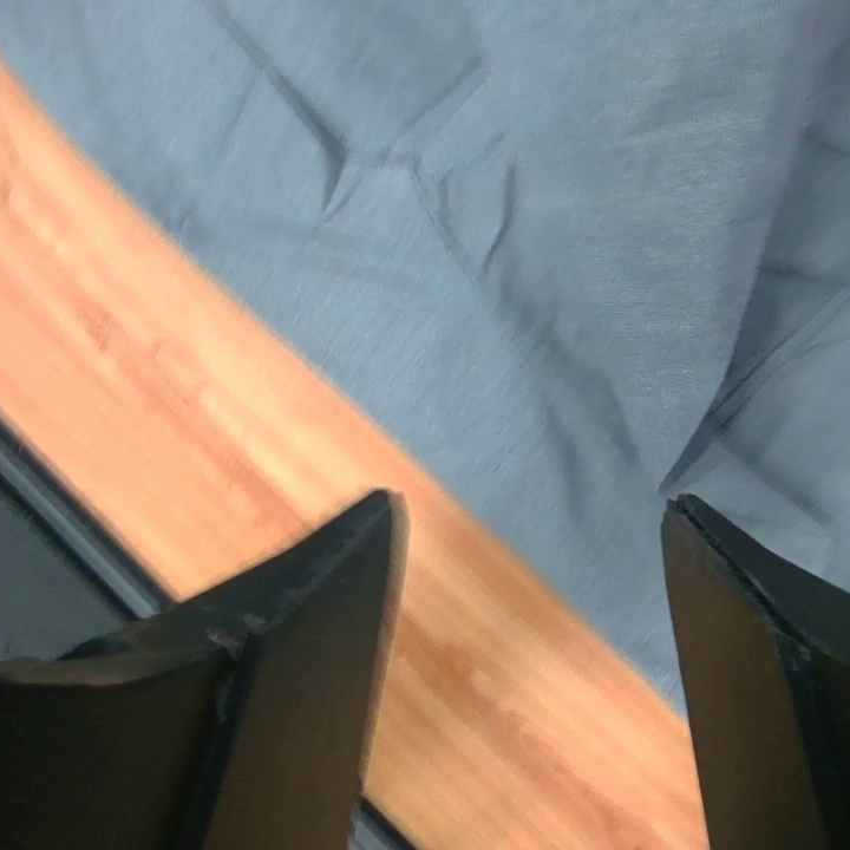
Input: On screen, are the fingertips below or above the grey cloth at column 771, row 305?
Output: In the shot, the fingertips are below the grey cloth at column 771, row 305.
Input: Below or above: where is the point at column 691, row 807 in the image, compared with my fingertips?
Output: In the image, the point at column 691, row 807 is below the fingertips.
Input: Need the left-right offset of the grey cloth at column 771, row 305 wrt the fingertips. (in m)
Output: For the fingers to line up with the grey cloth at column 771, row 305, the hand should shift 0.089m right.
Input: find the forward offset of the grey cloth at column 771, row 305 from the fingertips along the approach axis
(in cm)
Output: Projected onto the approach axis, the distance from the fingertips to the grey cloth at column 771, row 305 comes to 12.9cm.
